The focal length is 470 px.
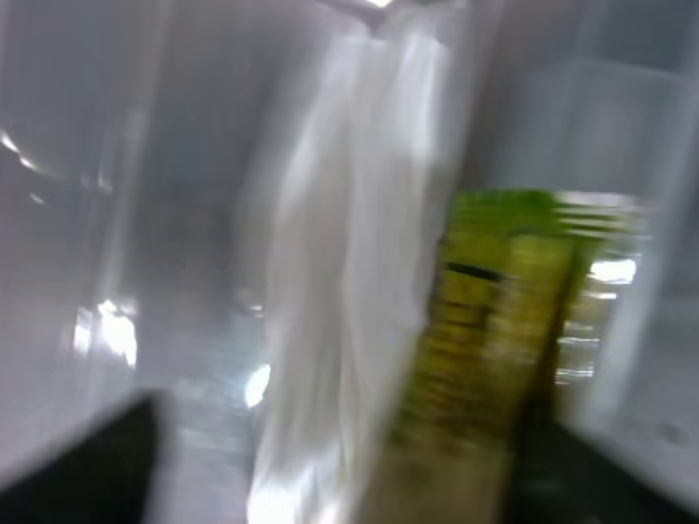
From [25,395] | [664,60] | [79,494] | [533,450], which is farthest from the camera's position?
[25,395]

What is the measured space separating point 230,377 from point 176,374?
23 mm

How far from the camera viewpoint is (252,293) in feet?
0.59

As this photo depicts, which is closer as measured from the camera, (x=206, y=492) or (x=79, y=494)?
(x=79, y=494)

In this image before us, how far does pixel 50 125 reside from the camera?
0.584 feet

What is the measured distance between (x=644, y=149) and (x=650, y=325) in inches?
2.46

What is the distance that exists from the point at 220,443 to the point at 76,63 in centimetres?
15.9

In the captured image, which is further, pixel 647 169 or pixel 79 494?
pixel 647 169

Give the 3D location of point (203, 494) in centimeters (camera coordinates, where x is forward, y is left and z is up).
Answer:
(19.5, 6.1, -9.7)

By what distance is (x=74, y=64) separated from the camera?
0.17 m

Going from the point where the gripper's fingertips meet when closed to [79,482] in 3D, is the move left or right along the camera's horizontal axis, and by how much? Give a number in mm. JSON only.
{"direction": "left", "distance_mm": 36}

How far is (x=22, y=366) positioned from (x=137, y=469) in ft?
0.47

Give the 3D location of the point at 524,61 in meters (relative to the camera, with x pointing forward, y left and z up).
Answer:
(0.167, -0.061, 0.070)

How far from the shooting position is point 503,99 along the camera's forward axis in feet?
0.55

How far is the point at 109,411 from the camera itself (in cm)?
18.8

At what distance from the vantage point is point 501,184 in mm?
171

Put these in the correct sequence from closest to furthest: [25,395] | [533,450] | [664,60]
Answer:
[533,450], [664,60], [25,395]

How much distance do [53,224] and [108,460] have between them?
0.14m

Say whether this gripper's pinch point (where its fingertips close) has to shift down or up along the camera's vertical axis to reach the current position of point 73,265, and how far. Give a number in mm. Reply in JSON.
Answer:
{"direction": "up", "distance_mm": 33}

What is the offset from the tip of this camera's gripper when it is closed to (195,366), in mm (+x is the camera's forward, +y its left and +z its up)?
(94, 58, -8)

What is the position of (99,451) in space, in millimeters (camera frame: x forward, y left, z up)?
(74, 40, -30)

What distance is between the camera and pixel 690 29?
0.16 m

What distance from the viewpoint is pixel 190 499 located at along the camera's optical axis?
19.5cm

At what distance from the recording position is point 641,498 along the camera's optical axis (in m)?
0.06

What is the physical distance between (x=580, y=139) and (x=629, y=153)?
0.058 ft

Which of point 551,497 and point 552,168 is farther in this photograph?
point 552,168

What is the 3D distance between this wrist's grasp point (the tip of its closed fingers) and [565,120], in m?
0.14
